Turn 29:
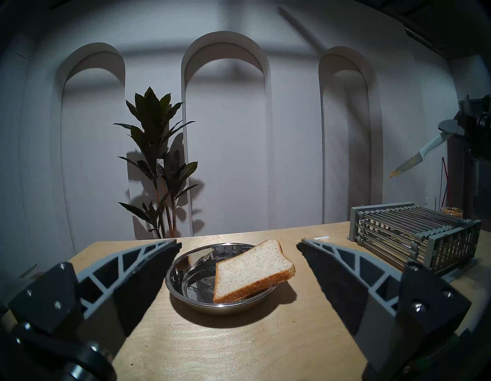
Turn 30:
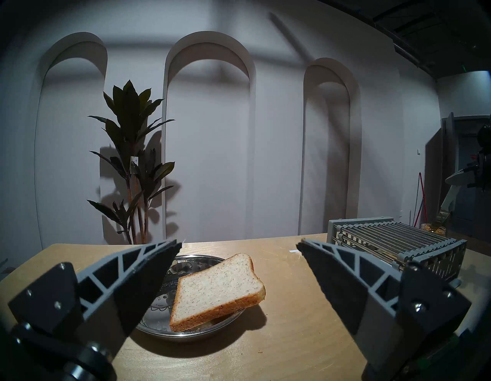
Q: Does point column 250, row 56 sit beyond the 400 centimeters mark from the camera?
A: no
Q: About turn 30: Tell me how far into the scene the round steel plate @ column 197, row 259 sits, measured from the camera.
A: roughly 34 centimeters
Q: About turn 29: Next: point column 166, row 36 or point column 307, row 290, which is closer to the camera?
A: point column 307, row 290
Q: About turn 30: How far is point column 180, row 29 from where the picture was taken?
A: roughly 140 centimeters
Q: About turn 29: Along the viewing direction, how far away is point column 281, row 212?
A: roughly 176 centimeters
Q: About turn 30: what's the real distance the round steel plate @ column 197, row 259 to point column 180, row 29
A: roughly 191 centimeters
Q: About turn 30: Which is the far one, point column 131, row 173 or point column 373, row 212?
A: point column 373, row 212
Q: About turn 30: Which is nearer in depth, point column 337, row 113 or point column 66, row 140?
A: point column 66, row 140
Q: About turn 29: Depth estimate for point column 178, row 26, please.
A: roughly 144 centimeters
